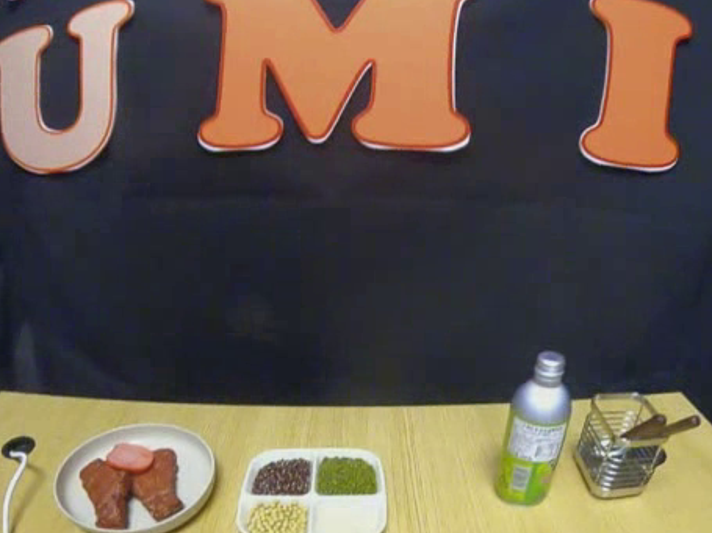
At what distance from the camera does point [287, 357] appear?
Its depth is about 78 centimeters.
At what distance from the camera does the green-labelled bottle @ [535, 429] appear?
Its depth is about 44 centimeters.
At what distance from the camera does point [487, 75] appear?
Its depth is about 62 centimeters.
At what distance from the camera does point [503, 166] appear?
Its depth is about 66 centimeters.
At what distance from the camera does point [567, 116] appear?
Its depth is about 62 centimeters.
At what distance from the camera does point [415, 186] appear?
Its depth is about 68 centimeters.
